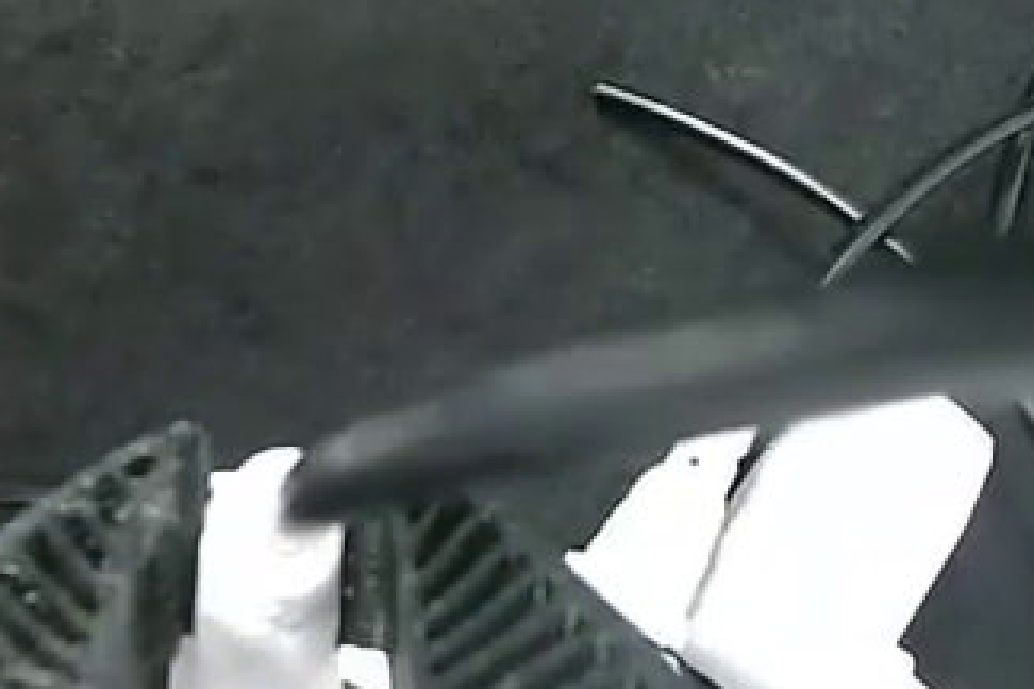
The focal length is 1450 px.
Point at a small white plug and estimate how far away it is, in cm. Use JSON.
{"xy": [263, 639], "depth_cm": 12.2}
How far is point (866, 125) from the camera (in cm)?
23.8
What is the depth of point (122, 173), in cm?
23.2
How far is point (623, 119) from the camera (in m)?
0.237
